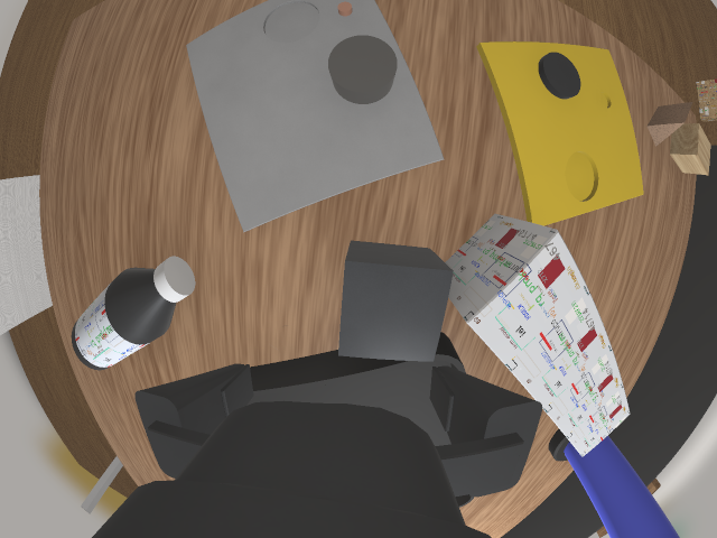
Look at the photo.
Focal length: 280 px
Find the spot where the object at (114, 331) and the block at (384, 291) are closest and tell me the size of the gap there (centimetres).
11
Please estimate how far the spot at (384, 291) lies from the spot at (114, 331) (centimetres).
20
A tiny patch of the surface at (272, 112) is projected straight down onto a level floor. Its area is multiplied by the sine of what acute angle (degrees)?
90
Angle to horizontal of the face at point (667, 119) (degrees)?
90
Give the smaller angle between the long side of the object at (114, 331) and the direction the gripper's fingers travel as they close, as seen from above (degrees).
26
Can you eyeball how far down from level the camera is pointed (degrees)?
74
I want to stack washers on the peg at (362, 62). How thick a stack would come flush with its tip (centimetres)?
2
